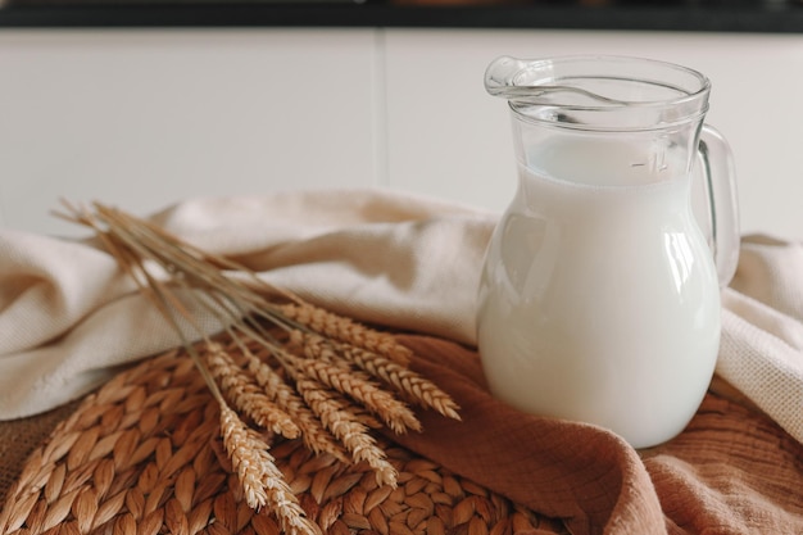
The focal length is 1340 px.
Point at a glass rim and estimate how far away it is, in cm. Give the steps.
Pixel: (602, 105)
Endpoints: (486, 85), (707, 95)
Apparent size = sqrt((707 - 486)^2 + (95 - 85)^2) = 221 px
Real size ≈ 11.7 cm
Depth = focal length * real size / apparent size = 1340 * 11.7 / 221 = 70.9 cm
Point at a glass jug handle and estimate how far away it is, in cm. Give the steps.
Pixel: (720, 202)
Endpoints: (712, 127), (729, 282)
Apparent size = sqrt((729 - 712)^2 + (282 - 127)^2) = 156 px
Real size ≈ 8.8 cm
Depth = focal length * real size / apparent size = 1340 * 8.8 / 156 = 75.6 cm
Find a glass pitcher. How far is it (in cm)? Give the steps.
Pixel: (608, 245)
Endpoints: (604, 426), (612, 57)
Apparent size = sqrt((612 - 604)^2 + (426 - 57)^2) = 369 px
Real size ≈ 19.1 cm
Depth = focal length * real size / apparent size = 1340 * 19.1 / 369 = 69.4 cm
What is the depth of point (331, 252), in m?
0.939
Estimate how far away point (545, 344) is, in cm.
69.4
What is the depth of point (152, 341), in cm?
85.8
